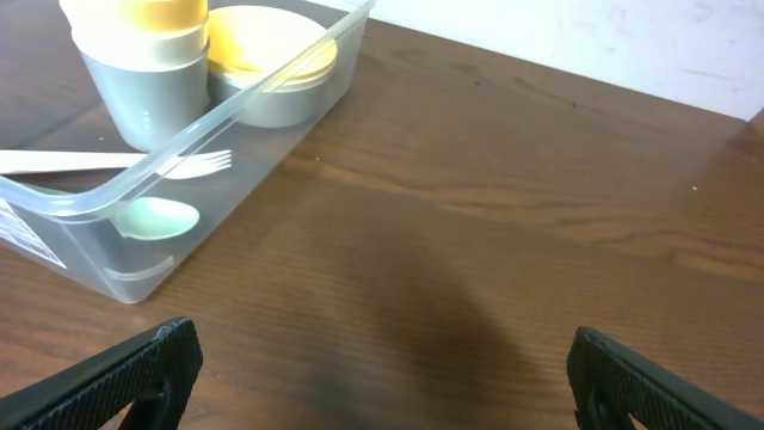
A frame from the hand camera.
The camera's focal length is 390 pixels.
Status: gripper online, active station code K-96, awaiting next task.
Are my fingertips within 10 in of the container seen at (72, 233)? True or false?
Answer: True.
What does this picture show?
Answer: It shows a robot gripper's view of a brown wood-grain surface with a clear bin of cups and utensils at the upper left.
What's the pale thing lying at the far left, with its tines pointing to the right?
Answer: It's a white fork.
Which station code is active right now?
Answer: K-96
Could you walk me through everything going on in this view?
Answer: A clear plastic bin sits at the upper left of a dark brown wood-grain surface, holding grey and yellow cups or bowls, a white fork and a pale green spoon. The rest of the surface is mostly empty, with a pale wall or panel behind it. Two dark gripper fingers reach in from the lower corners.
